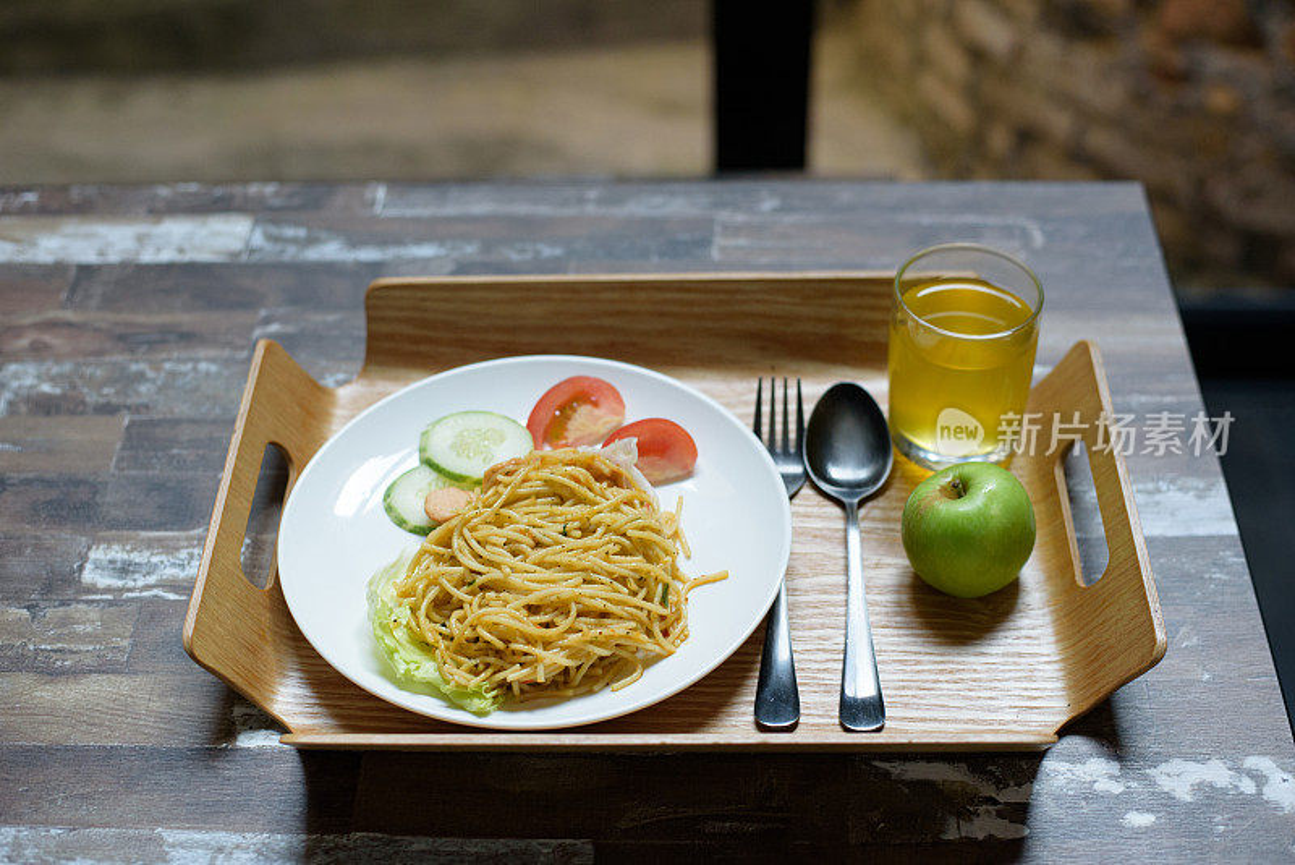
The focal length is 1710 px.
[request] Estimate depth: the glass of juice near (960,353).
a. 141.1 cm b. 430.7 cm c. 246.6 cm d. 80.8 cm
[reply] d.
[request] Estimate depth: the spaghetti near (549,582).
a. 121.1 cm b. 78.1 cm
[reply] b.
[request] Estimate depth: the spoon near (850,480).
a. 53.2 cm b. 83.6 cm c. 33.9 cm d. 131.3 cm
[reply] b.
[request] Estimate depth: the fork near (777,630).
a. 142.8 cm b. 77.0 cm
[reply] b.
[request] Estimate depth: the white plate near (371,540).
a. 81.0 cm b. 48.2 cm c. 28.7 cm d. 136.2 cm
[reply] a.
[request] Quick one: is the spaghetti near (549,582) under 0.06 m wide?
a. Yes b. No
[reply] b.
